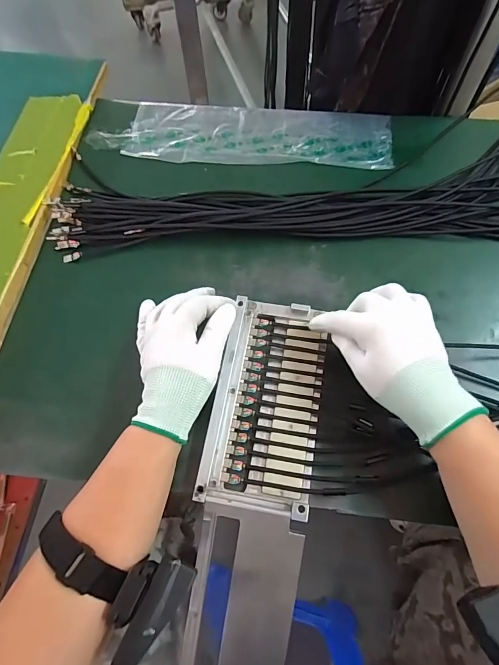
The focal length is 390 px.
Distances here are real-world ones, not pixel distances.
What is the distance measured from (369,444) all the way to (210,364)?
0.162 meters

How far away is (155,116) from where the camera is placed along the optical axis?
533mm

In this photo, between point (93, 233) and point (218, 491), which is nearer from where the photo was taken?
point (218, 491)

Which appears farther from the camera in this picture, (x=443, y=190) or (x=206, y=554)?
(x=443, y=190)

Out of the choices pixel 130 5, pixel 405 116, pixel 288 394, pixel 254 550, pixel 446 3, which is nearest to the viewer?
pixel 254 550

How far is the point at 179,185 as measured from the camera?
19.80 inches

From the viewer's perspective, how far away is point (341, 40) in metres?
0.455

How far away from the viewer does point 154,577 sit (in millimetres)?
270

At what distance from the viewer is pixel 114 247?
450 mm

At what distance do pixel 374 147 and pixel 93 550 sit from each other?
532 millimetres

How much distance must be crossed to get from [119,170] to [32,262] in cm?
16.3

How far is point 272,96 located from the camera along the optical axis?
3.521ft

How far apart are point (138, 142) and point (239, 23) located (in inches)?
69.86

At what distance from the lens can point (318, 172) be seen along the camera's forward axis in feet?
1.621

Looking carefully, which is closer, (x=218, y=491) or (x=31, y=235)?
(x=218, y=491)

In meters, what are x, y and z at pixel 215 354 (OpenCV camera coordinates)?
(-0.030, 0.020, 0.350)

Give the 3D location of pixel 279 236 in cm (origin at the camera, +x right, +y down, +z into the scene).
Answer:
(3.6, -11.0, 45.0)

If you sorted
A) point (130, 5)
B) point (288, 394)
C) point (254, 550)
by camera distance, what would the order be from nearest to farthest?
point (254, 550)
point (288, 394)
point (130, 5)

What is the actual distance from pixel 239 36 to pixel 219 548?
221.6cm

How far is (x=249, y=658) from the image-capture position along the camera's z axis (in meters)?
0.319

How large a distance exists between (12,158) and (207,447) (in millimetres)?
429

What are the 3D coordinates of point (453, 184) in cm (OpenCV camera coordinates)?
(23.7, -17.1, 44.8)

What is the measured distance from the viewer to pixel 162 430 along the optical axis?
30.4 centimetres
